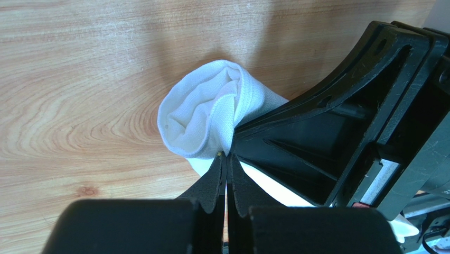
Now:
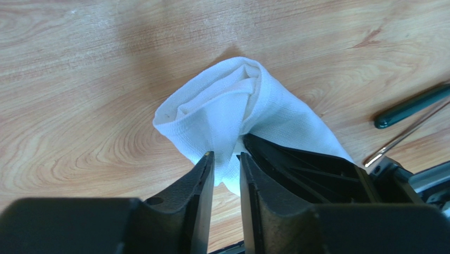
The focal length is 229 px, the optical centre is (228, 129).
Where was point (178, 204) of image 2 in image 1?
on the gripper
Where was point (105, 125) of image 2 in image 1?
[125, 98]
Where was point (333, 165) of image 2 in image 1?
moved
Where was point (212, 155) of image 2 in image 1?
moved
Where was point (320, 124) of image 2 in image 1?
hidden
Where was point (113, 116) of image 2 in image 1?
[134, 90]
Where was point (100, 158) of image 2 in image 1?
[114, 131]
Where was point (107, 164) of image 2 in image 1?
[120, 138]
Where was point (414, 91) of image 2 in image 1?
hidden
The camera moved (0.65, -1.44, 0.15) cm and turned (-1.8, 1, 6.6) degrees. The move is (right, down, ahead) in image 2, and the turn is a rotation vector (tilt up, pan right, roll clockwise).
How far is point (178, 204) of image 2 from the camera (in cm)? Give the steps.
Same point in image 1: it moves with the camera, so can't triangulate
Depth ≈ 7.0 cm
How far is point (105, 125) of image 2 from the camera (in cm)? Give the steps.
Same point in image 1: (125, 98)
Lens distortion: small
Corrected for the turn = (125, 98) rotated by (1.8, -1, -6.6) degrees = (116, 103)
Shift in y = 103 − 125 = -22 px
Pixels from centre = 103 − 129 = -26 px
Depth = (focal length × move down − pixels from centre × move ahead) / shift = (229 × (-1.44) − (-26) × 0.15) / (-22) = (-329.76 − (-3.9)) / (-22) = -325.86 / (-22) = 14.8 cm
